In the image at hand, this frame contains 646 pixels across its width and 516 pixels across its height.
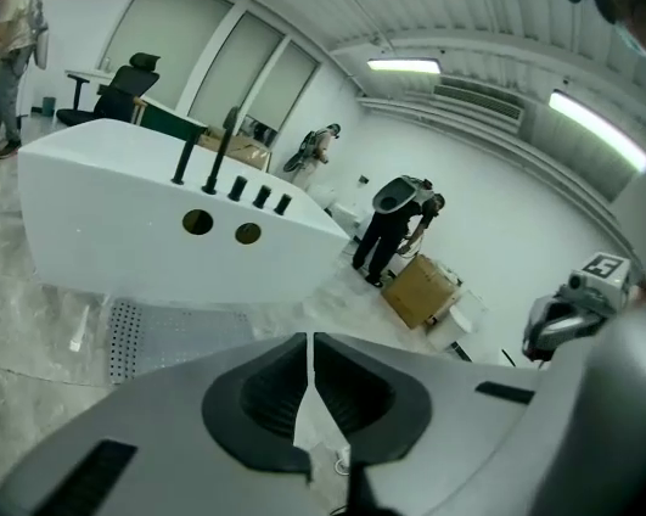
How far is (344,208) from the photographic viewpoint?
9.620 ft

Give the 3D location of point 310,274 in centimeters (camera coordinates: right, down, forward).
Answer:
(-7.3, 9.9, 109.9)

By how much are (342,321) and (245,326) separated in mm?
750

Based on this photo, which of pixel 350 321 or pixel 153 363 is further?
pixel 350 321

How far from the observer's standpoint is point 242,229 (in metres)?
0.665

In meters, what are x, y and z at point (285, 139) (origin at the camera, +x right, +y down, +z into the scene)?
(-0.717, -2.327, 3.140)

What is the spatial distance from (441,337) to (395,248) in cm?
114.7

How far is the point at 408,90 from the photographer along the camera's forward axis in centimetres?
236.1

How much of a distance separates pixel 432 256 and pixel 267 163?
8.591 ft

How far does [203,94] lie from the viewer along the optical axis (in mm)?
1957

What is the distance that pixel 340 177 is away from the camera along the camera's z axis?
3.856m

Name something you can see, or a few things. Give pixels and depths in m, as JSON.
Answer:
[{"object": "mat", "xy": [170, 334], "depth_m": 0.595}]

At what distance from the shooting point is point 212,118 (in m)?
2.300

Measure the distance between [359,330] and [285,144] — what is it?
3.513 metres

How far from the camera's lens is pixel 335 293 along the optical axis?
161.3cm

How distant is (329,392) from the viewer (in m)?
0.088

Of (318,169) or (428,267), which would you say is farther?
(318,169)

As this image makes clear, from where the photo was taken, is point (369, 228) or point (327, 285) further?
point (369, 228)
